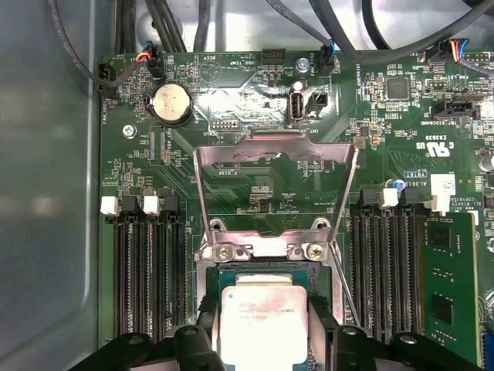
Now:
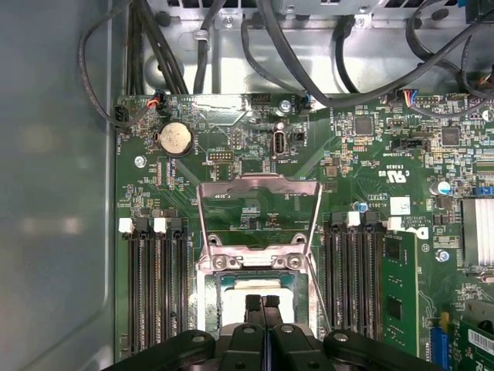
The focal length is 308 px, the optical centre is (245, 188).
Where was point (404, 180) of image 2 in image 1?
[447, 154]
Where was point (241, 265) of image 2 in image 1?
[251, 256]
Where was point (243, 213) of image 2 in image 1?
[252, 193]
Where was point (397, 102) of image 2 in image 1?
[439, 59]
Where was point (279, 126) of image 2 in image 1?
[296, 86]
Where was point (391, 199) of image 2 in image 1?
[432, 176]
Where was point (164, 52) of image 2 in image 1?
[159, 6]
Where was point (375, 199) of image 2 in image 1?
[412, 177]
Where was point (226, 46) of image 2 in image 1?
[232, 0]
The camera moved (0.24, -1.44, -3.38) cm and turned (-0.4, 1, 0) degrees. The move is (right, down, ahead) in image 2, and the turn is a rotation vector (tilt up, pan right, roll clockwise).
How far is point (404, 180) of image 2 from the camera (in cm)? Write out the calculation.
In image 1: (447, 154)
Lens distortion: small
With the camera's turn undone = (447, 154) rotated by (0.4, -1, 0) degrees = (440, 152)
Parallax in x = 440 - 404 = 36 px
Pixels from centre = 440 - 245 = 195 px
Depth = (focal length × move right - pixels from centre × move ahead) / parallax = (308 × 0.24 - 195 × (-3.38)) / 36 = (73.92 - (-659.1)) / 36 = 733.02 / 36 = 20.4 cm
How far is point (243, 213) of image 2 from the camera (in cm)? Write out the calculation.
In image 1: (252, 193)
Lens distortion: small
With the camera's turn undone = (252, 193) rotated by (0.4, -1, 0) degrees = (247, 191)
Parallax in y = 191 - 213 = -22 px
Pixels from centre = 191 - 188 = 3 px
Depth = (focal length × move down - pixels from centre × move ahead) / parallax = (308 × (-1.44) - 3 × (-3.38)) / (-22) = (-443.52 - (-10.14)) / (-22) = -433.38 / (-22) = 19.7 cm
